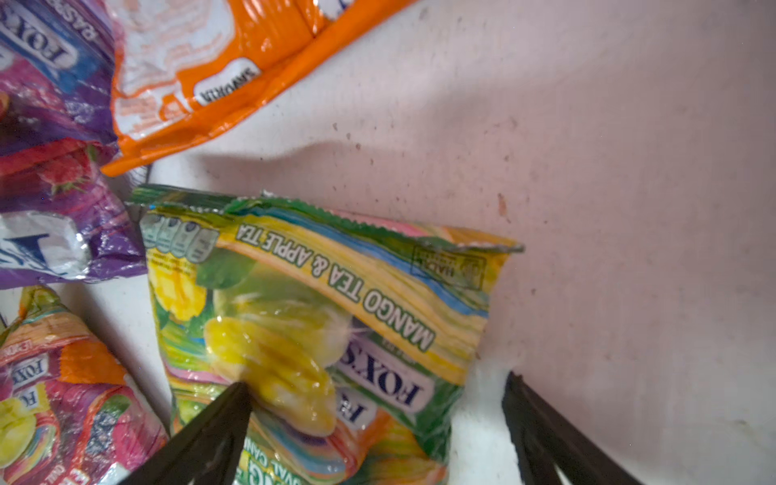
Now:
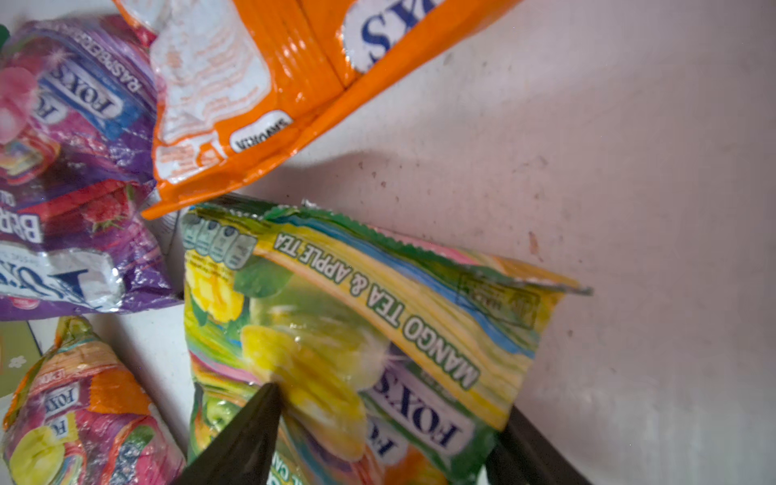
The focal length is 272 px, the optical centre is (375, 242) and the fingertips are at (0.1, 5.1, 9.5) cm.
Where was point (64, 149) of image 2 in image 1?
[13, 101]
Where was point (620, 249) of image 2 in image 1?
[581, 209]
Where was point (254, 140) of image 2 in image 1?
[220, 91]
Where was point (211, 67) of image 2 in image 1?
[171, 10]
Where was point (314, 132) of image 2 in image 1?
[283, 83]
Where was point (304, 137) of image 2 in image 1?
[272, 88]
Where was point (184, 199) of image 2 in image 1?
[146, 154]
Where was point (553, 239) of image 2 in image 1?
[521, 200]
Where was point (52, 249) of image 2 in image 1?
[7, 211]
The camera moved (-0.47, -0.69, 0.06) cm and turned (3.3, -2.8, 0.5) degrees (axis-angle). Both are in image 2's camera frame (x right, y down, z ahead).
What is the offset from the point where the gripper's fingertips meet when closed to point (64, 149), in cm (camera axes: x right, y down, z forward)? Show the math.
Same point in image 1: (13, 101)
Lens distortion: small, but non-square pixels can throw off triangulation
Estimated depth ≈ 11.0 cm
Right of the camera ≈ -12.6 cm
Down from the camera ≈ -3.5 cm
Offset = (right, down, depth) − fingertips = (-12.6, -3.5, 11.0) − (0.1, 5.1, 9.5) = (-12.7, -8.6, 1.5) cm
Would the fingertips close on that exact spot? no
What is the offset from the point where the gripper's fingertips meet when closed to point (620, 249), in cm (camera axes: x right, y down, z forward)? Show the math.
Same point in image 1: (581, 209)
Lens distortion: small, but non-square pixels can throw off triangulation
Estimated depth ≈ 7.8 cm
Right of the camera = (x − centre x) × depth ÷ focal length = (620 − 375) × 7.8 ÷ 272 = 7.0 cm
Down from the camera = (y − centre y) × depth ÷ focal length = (249 − 242) × 7.8 ÷ 272 = 0.2 cm
Offset = (right, down, depth) − fingertips = (7.0, 0.2, 7.8) − (0.1, 5.1, 9.5) = (6.9, -4.9, -1.7) cm
Would the fingertips close on that exact spot? no
